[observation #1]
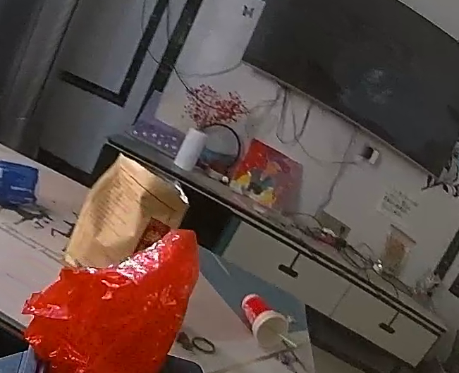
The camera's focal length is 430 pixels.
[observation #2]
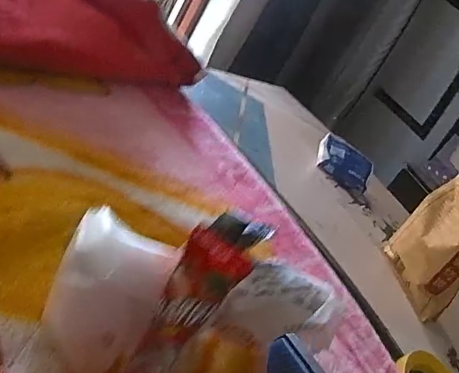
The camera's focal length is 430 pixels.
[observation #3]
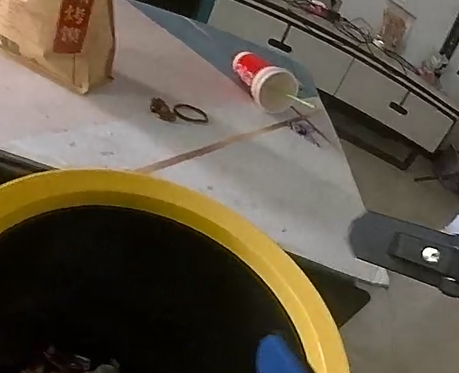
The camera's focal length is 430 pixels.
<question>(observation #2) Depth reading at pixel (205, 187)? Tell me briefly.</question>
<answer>The depth of pixel (205, 187) is 39 cm.</answer>
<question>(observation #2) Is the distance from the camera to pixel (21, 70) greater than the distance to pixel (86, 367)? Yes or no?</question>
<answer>Yes</answer>
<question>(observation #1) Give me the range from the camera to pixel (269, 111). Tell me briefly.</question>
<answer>The z-distance from the camera to pixel (269, 111) is 227 cm.</answer>
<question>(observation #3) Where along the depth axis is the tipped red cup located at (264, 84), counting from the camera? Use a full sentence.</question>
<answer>The tipped red cup located at (264, 84) lies at roughly 71 cm from the camera.</answer>
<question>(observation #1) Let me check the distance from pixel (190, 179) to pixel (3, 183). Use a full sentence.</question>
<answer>Measured point to point, pixel (190, 179) and pixel (3, 183) are 116 cm apart.</answer>
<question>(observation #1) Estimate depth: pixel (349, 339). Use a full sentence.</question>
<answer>Seen from the camera, pixel (349, 339) lies at a depth of 211 cm.</answer>
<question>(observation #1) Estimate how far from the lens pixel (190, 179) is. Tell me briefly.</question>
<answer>Along the camera's viewing axis, pixel (190, 179) is 201 cm out.</answer>
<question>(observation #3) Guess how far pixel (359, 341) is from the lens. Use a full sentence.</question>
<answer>Seen from the camera, pixel (359, 341) lies at a depth of 115 cm.</answer>
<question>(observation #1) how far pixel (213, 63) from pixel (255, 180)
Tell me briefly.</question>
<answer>Pixel (213, 63) and pixel (255, 180) are 65 cm apart.</answer>
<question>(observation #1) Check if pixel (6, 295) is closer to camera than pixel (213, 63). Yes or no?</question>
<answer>Yes</answer>
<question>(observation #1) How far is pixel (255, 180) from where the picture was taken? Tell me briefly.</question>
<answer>Judging by eye, pixel (255, 180) is 227 cm from the camera.</answer>
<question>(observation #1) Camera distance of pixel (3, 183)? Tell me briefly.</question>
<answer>The distance between the lens and pixel (3, 183) is 89 cm.</answer>
